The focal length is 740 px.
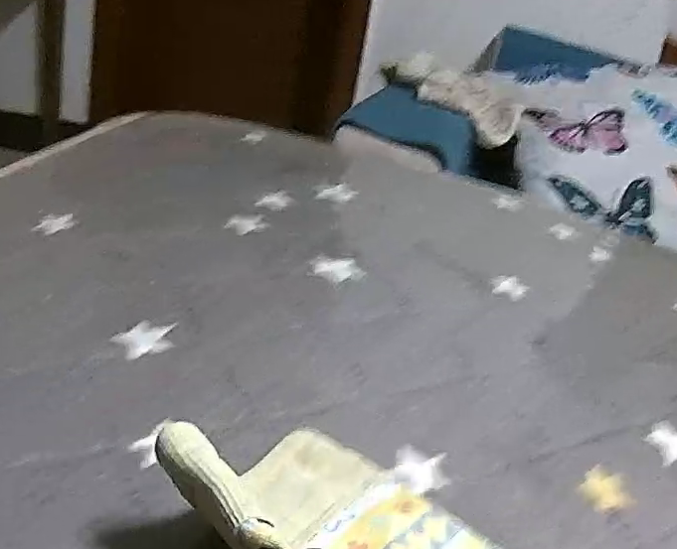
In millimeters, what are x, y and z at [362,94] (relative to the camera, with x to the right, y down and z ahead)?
(70, -511, 2063)

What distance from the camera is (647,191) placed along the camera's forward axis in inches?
56.73

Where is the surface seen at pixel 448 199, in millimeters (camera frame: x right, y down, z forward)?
(82, -57, 547)

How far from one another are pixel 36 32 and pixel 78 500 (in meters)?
2.443

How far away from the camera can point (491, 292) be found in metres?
0.418

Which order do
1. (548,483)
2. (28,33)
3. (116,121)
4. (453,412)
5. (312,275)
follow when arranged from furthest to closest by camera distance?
(28,33), (116,121), (312,275), (453,412), (548,483)

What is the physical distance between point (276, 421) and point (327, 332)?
0.244 ft

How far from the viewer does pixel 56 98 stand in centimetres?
236.8

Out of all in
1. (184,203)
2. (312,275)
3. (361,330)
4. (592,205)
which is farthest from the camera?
(592,205)

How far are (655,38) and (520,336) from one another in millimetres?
1764

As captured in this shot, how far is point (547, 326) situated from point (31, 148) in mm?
2457

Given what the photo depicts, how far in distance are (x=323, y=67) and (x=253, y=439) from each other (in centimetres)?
205.5

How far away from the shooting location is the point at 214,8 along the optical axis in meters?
2.219

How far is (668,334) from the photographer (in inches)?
16.42

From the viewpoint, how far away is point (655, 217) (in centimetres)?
142.5

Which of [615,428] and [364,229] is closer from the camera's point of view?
[615,428]

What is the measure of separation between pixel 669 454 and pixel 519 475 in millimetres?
85

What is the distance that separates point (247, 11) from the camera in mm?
2191

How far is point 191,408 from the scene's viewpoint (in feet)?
0.906

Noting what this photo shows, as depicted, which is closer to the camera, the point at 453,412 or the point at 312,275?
the point at 453,412

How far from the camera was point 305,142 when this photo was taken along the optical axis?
618mm

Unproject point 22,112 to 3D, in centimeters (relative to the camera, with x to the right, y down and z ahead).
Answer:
(-110.1, -60.5, 242.7)

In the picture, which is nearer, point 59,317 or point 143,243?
point 59,317
